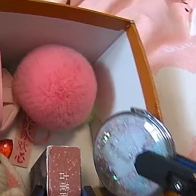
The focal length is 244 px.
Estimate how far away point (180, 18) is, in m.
0.414
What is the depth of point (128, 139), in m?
0.180
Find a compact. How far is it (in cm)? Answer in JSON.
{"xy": [128, 156], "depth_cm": 18.1}
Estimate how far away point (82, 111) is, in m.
0.231
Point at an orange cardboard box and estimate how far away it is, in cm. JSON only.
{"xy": [140, 63], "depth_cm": 20.4}
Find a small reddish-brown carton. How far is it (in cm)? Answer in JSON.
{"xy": [63, 177], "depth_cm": 14.2}
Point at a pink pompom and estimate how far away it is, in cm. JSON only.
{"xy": [55, 85], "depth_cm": 21.1}
